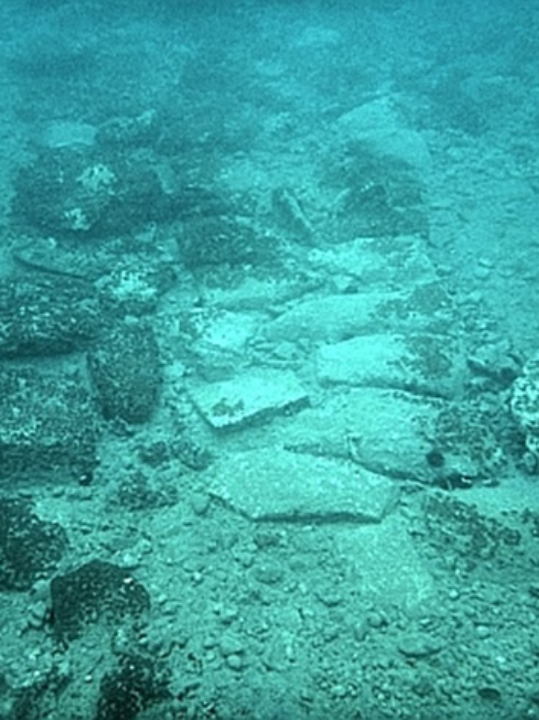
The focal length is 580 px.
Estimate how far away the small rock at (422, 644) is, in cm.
199.6
